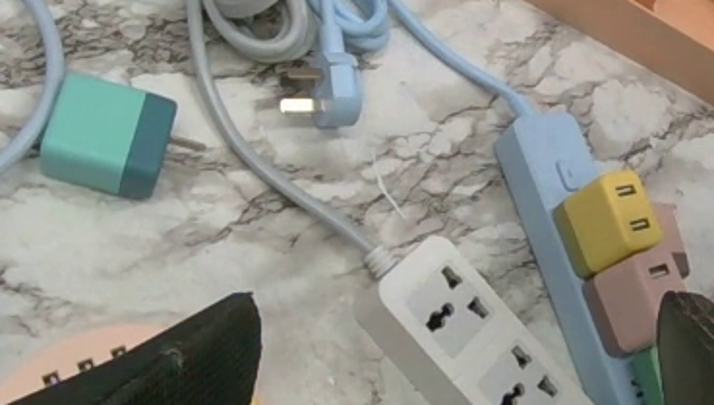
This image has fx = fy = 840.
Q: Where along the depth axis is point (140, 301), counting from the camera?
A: I'd say 36.9 cm.
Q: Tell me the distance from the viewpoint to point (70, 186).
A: About 37.8 cm from the camera.
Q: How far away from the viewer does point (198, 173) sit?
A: Roughly 40.0 cm from the viewpoint.
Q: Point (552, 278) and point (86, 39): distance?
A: Roughly 25.3 cm.
